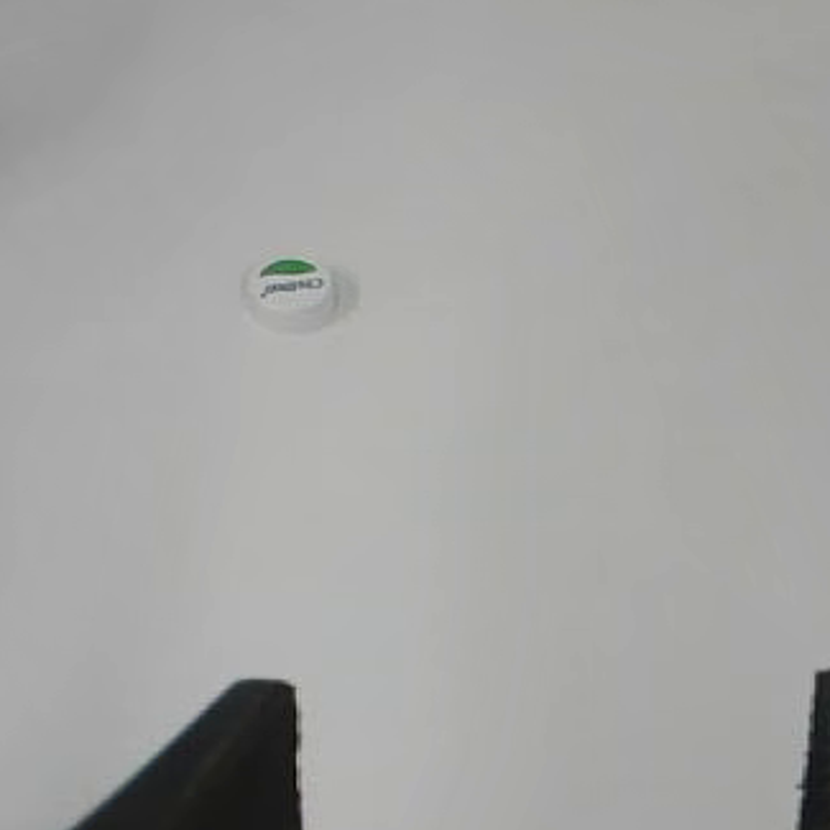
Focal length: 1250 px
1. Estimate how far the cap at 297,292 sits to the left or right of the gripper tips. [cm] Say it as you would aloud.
left ten centimetres
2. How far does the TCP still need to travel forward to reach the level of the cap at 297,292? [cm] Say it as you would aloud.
thirty-nine centimetres
